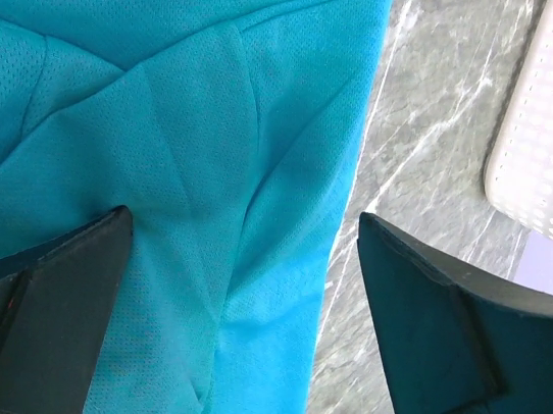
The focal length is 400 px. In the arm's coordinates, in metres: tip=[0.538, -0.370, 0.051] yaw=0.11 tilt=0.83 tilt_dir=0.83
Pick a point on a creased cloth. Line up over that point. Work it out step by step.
Creased cloth: at (188, 78)
Going straight down, the gripper lands at: (215, 202)
Offset right in the picture ≈ -0.008 m
Offset up in the picture ≈ 0.050 m
Picture right, in the arm's axes = (cos(yaw), sin(yaw)) = (cos(0.11), sin(0.11)) = (0.994, 0.110)
Picture up, in the arm's axes = (-sin(yaw), cos(yaw)) = (-0.110, 0.994)
Move = offset right * picture right + offset up * picture up = -0.008 * (0.994, 0.110) + 0.050 * (-0.110, 0.994) = (-0.013, 0.049) m
Target = tip + move = (0.538, -0.370) + (-0.013, 0.049) = (0.525, -0.321) m
Distance to move = sqrt((-0.013)^2 + 0.049^2) = 0.051 m
Lined up before the move (within 0.02 m)? 0.051 >= 0.02, so no
